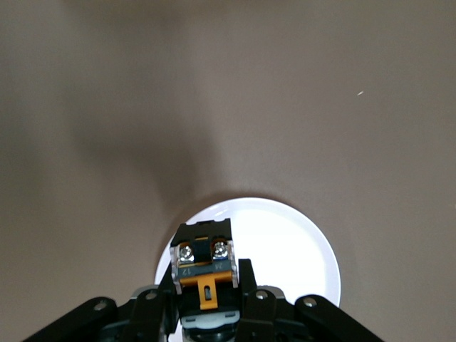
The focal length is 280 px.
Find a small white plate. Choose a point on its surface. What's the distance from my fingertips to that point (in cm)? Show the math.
Where the fingertips would meet: at (211, 272), depth: about 16.4 cm
Small white plate: at (290, 253), depth: about 28.1 cm
Ahead = object depth - fingertip depth = 28.1 - 16.4 = 11.7 cm
Right of the fingertips: about 7.3 cm
Down from the fingertips: about 2.3 cm
Total distance = sqrt(ahead^2 + right^2 + down^2) = sqrt(11.7^2 + 7.3^2 + 2.3^2) = 14.0 cm
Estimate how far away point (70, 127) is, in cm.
27.2
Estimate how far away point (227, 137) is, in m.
0.283
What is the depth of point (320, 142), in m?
0.290
